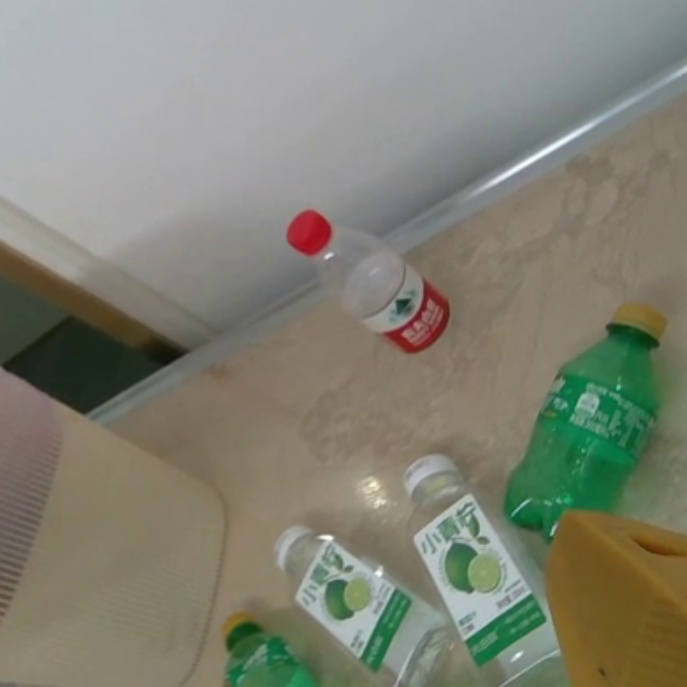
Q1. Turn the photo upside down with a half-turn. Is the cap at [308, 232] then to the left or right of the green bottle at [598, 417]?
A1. Right

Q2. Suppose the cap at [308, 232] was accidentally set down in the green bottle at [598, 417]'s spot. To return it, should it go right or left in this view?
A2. Left

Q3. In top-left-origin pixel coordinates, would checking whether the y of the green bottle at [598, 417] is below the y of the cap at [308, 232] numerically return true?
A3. No

